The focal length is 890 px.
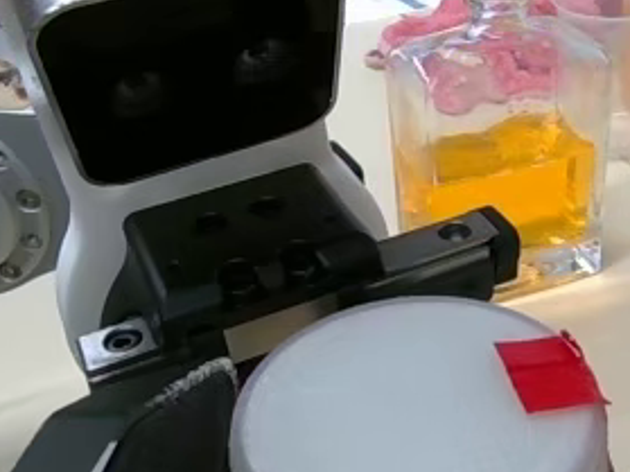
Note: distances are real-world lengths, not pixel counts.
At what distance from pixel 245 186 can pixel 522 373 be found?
0.072 meters

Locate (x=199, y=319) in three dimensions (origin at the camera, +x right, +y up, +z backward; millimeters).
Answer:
(-17, -13, -135)

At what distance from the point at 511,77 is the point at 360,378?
0.309 meters

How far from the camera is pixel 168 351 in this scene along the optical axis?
13.6cm

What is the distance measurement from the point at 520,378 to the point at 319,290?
0.051 m

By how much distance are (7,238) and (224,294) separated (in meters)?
0.115

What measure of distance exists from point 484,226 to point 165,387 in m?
0.083

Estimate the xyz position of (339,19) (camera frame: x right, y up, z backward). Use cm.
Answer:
(0.4, 3.0, -12.7)

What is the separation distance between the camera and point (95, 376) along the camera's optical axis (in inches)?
5.38

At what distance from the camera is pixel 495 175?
0.398 meters

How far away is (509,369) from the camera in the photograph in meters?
0.097

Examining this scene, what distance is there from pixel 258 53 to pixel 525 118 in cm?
28.4

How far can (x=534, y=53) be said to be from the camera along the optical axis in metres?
0.383

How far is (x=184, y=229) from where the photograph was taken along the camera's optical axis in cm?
14.8

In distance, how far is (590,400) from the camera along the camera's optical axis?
9.2 cm

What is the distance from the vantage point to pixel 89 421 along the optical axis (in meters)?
0.077

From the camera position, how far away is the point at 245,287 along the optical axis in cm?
13.9

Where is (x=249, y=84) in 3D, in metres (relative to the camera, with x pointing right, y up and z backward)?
(-0.009, 0.021, -0.132)
